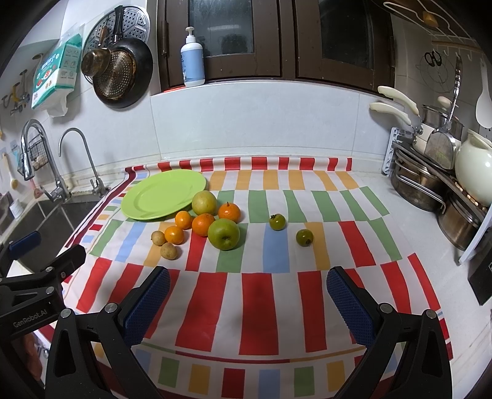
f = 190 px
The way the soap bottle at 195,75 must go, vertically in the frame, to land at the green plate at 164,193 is down.
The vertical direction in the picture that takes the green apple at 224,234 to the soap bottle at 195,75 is up.
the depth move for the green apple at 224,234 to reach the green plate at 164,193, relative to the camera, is farther
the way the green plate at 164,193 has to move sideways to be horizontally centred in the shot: right.
